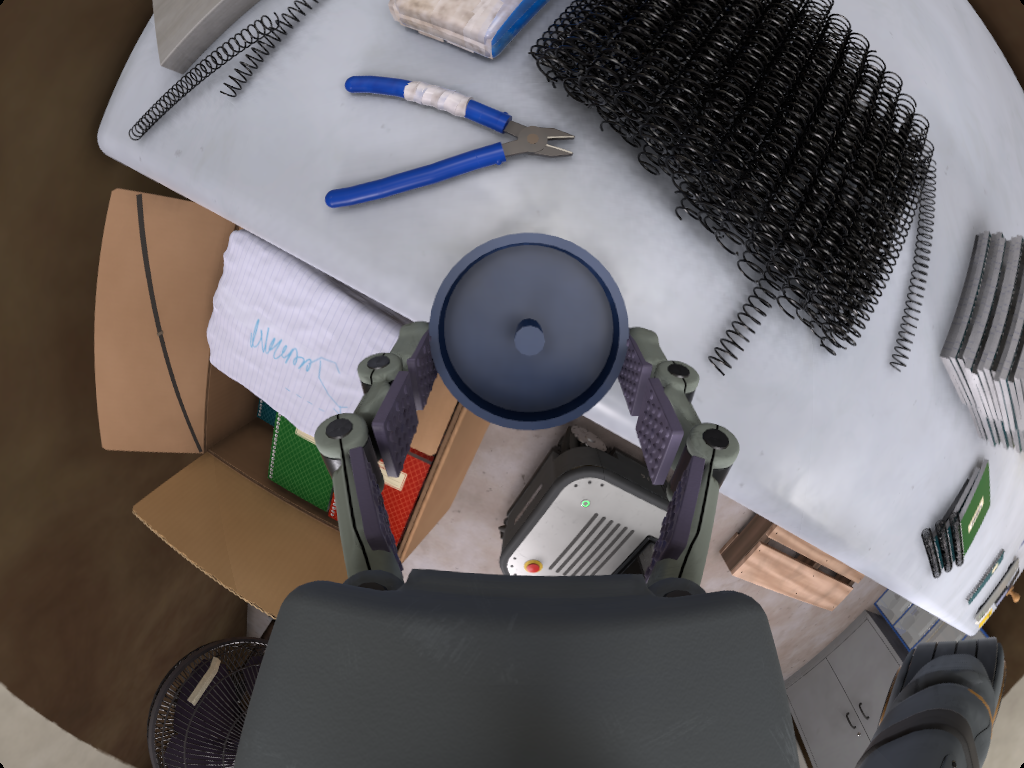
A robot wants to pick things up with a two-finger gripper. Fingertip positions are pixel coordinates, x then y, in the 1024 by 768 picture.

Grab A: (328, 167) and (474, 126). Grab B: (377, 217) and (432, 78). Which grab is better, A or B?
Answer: B

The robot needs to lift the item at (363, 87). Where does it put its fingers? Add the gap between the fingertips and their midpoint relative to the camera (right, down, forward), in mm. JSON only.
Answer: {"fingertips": [[429, 204], [465, 85]], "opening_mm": 75, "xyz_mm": [-35, -133, 180]}

